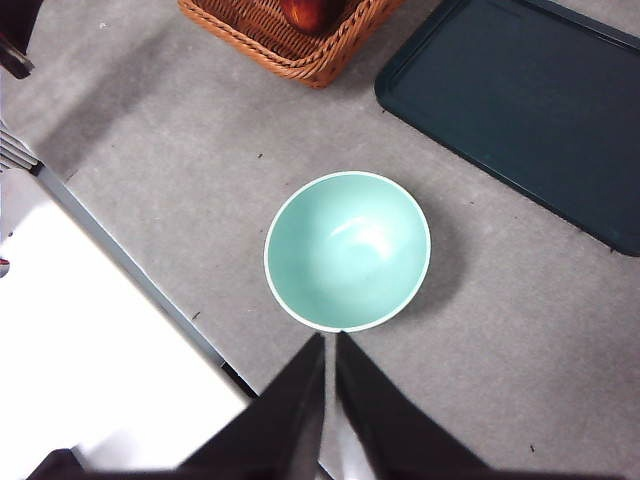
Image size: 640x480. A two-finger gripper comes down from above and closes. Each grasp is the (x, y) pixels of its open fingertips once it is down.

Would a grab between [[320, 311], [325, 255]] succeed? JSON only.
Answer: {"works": false, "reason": "too_narrow"}

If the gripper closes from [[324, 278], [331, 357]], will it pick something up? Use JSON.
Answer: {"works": true}

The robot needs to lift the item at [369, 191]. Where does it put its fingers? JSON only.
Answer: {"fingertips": [[356, 160], [363, 231]]}

